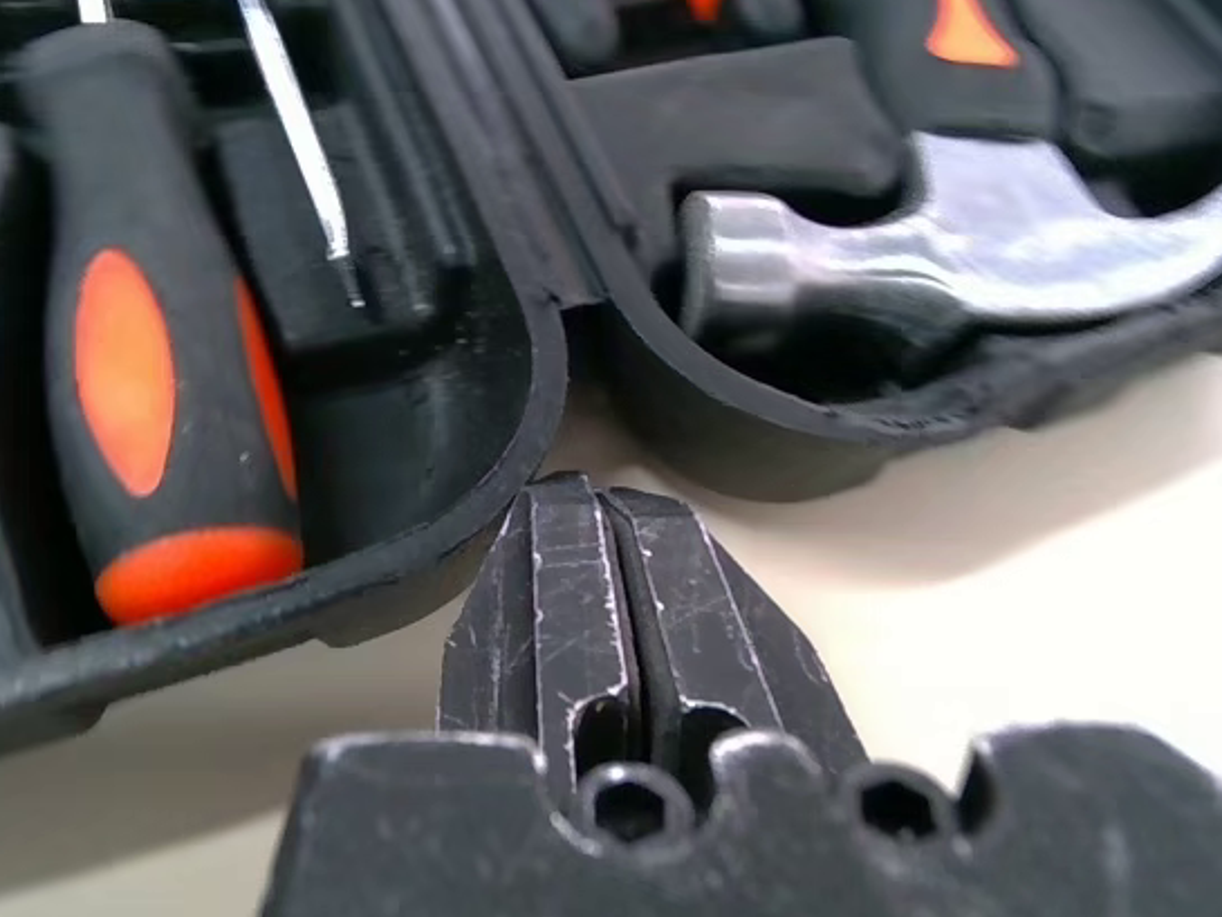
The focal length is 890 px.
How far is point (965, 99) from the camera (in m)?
0.148
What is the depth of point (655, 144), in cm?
14.9
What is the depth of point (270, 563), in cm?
10.7
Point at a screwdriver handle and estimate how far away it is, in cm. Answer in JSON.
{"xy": [167, 402], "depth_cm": 11.0}
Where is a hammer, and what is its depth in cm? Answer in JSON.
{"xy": [963, 81], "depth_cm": 14.8}
